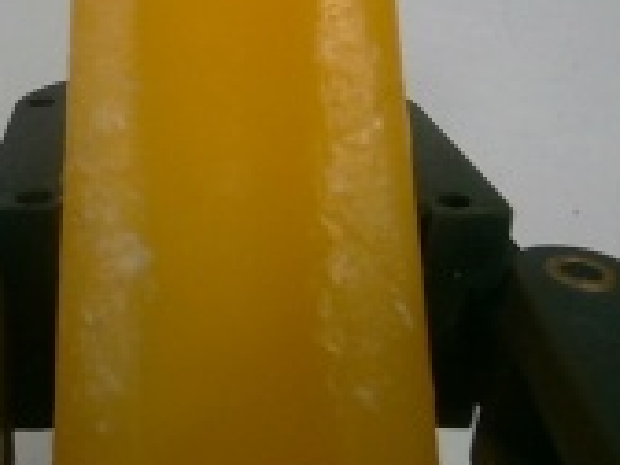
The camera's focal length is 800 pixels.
[request] Depth ordering question: point [396, 230] in front of point [577, 193] relative to the camera?
[reply] yes
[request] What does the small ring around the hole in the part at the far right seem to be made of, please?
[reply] Metal, possibly brass
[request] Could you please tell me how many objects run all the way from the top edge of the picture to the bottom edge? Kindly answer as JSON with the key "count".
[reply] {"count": 1}
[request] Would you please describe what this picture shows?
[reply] A long, smooth yellow-orange object with whitish, scuffed-looking strips along both sides stands in front of dark mechanical parts, against a pale grey background.
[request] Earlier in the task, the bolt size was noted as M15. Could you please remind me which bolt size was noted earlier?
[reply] M15
[request] Depth estimate for point [389, 400], please. (in centimeters) Number only.
[reply] 7.2
[request] Straight-line distance, point [131, 433] to the bar seen at [245, 1]? (in centimeters) Number only.
[reply] 4.2
